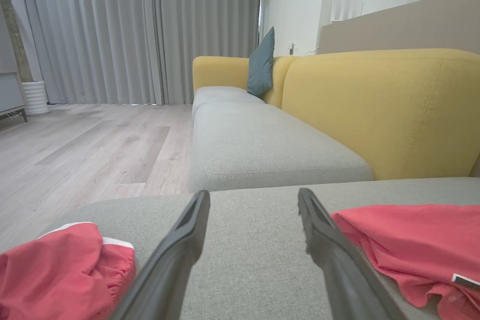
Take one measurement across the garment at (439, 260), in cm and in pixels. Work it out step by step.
Actual span ≈ 12.2 cm
Opposite edges: (439, 205), (439, 315)
Apparent span = 315 - 205 = 110 px
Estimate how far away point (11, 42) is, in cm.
225.7
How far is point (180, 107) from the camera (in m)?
3.305
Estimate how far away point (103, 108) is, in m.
2.994
